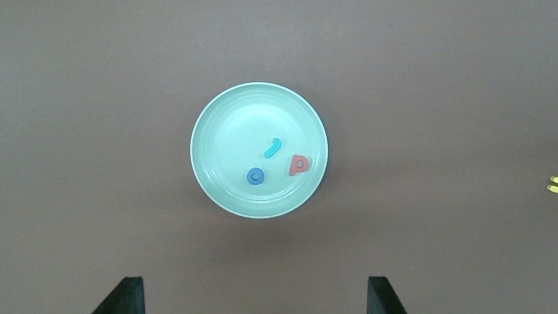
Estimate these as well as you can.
- How far do the fingertips need to slide left or right to match up with the green plate seen at (224,129)?
- Left: 7.4 cm
- Tell me how much farther the gripper must advance to line up with the green plate seen at (224,129).
- 40.3 cm
- For alignment with the green plate seen at (224,129), how much vertical motion in the tool frame does the gripper need?
- Up: 4.6 cm
